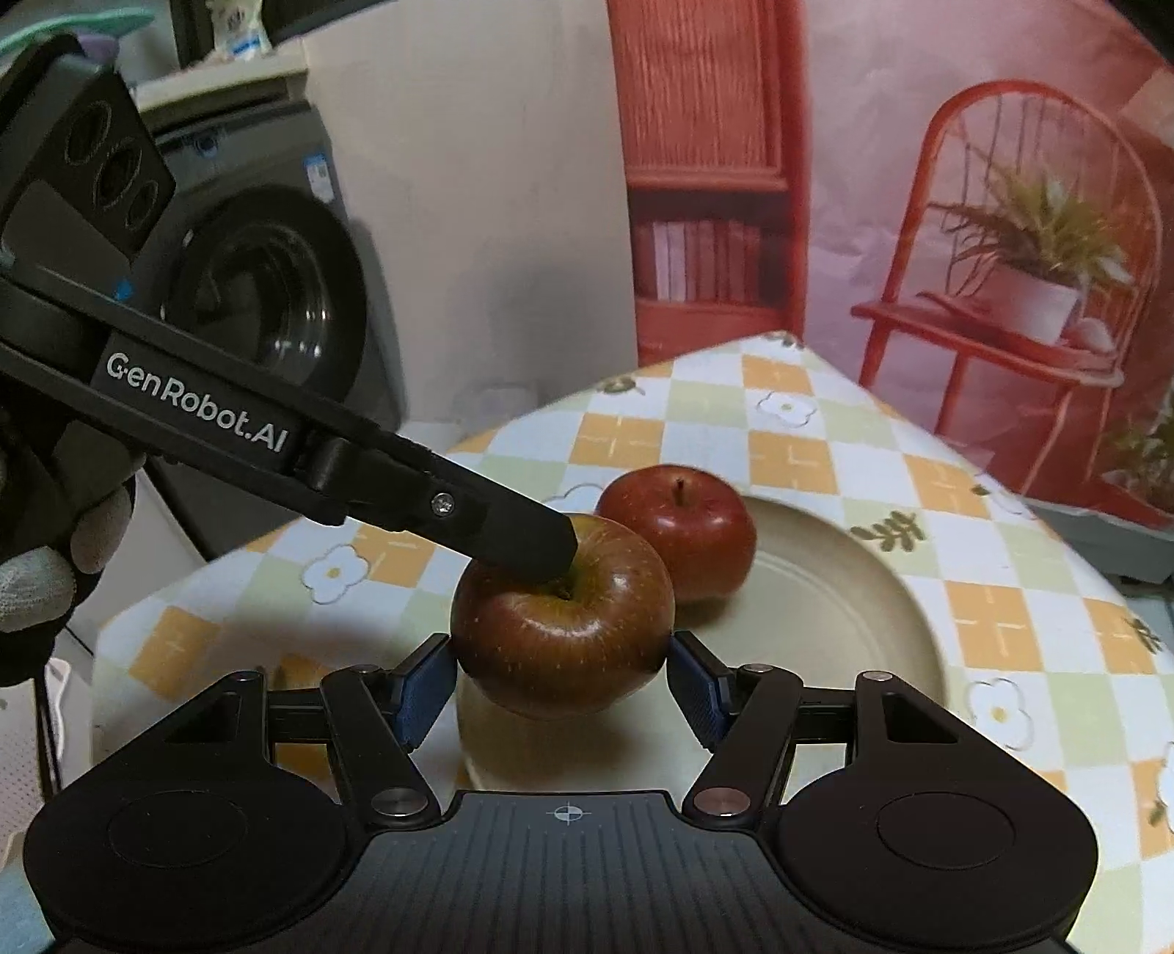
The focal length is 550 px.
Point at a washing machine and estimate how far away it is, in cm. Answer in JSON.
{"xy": [254, 263], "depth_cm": 85.2}
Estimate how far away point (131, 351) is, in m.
0.063
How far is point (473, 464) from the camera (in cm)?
34.3
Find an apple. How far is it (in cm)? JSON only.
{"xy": [564, 647], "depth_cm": 12.0}
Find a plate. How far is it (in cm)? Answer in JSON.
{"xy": [821, 610], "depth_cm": 22.6}
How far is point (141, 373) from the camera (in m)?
0.065
